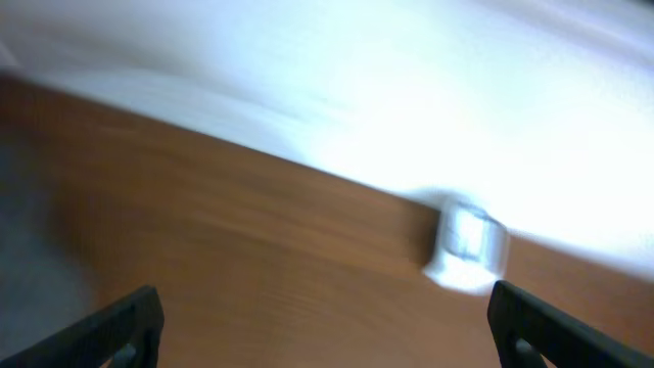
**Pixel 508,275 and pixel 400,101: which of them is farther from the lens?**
The more distant is pixel 508,275.

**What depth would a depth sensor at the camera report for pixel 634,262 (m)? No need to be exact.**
The camera is 0.66 metres from pixel 634,262.

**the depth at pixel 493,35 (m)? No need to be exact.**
The camera is 0.33 metres from pixel 493,35.

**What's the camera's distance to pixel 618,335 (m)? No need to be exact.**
Somewhere near 0.61 metres.

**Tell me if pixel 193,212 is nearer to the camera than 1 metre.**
yes

